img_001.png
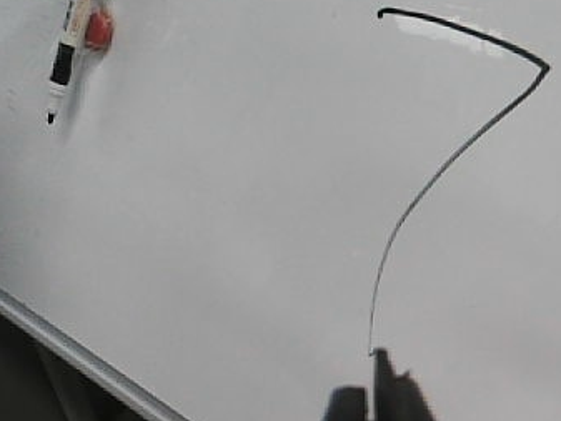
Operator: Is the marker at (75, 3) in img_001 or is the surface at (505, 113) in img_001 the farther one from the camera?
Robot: marker at (75, 3) in img_001
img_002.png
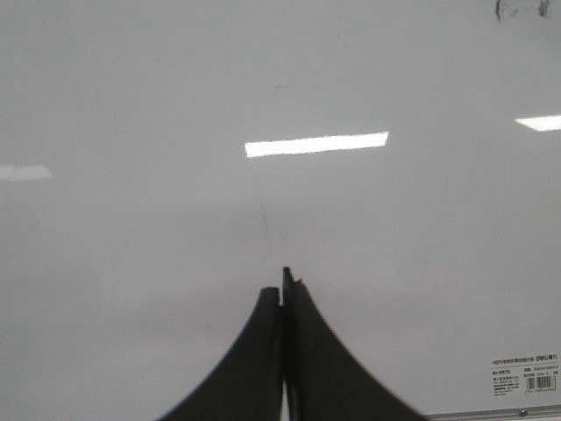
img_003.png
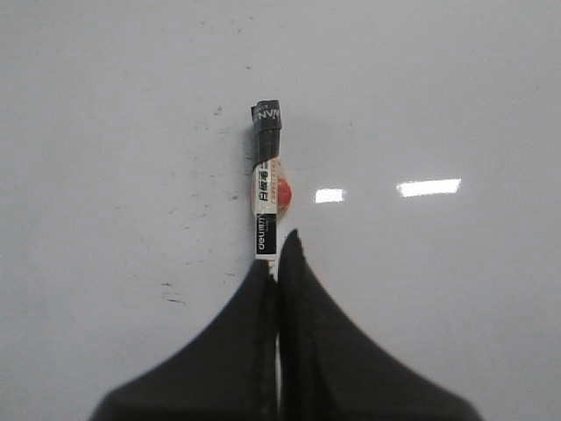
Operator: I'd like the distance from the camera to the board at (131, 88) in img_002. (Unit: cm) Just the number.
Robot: 32.2
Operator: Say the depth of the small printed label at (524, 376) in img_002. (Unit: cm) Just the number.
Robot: 31.9
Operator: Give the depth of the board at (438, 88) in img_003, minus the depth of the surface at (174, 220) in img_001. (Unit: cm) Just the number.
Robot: -22.5
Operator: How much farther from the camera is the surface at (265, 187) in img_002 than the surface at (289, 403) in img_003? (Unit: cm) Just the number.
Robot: 23.4
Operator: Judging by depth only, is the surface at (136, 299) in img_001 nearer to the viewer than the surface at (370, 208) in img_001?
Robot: No.
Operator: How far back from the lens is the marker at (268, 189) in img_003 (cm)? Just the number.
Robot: 29.4
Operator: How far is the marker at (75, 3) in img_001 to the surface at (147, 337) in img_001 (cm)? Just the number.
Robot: 23.4
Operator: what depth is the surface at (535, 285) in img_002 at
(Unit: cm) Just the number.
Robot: 30.9
